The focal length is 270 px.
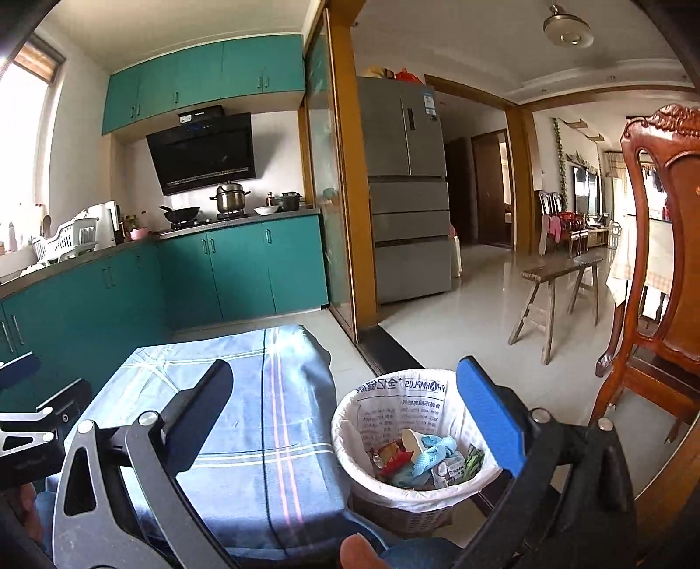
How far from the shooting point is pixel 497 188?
14.143 ft

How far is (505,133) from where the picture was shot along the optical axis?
341.2 centimetres

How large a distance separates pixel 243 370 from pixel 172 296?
167.8 cm

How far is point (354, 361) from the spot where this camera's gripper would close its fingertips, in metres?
1.34

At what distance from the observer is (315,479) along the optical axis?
0.26 meters

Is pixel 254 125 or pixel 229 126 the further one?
pixel 254 125

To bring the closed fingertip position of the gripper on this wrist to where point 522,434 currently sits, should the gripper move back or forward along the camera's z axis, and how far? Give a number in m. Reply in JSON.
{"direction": "back", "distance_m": 0.067}

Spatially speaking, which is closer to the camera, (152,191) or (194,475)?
(194,475)

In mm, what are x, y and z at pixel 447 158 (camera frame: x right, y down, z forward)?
(1851, -2312, 4342)

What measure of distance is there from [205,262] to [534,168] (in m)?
4.49

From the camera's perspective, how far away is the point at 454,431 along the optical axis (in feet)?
1.49

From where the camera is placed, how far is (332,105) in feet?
4.31

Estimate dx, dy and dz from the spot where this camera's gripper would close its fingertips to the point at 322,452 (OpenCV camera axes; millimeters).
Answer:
(-34, 186, 176)

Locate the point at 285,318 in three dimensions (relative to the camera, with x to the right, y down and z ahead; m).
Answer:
(-0.479, 0.265, 2.046)

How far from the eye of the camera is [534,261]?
3055mm

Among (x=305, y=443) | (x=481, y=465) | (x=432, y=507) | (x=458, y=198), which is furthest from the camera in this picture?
(x=458, y=198)

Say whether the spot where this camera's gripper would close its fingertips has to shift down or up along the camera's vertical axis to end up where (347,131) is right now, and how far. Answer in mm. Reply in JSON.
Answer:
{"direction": "up", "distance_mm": 895}

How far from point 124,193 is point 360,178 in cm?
225.6

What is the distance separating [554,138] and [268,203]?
4.85 metres

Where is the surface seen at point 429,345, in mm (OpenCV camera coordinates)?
(478, 355, 1475)

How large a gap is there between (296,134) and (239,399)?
2.45 m

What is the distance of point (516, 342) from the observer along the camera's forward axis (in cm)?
134.4

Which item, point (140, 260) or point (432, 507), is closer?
point (432, 507)

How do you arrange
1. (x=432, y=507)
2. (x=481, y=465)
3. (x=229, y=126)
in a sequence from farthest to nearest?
(x=229, y=126)
(x=481, y=465)
(x=432, y=507)

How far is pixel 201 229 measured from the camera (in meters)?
1.73

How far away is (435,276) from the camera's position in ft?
7.19

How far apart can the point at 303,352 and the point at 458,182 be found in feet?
16.12
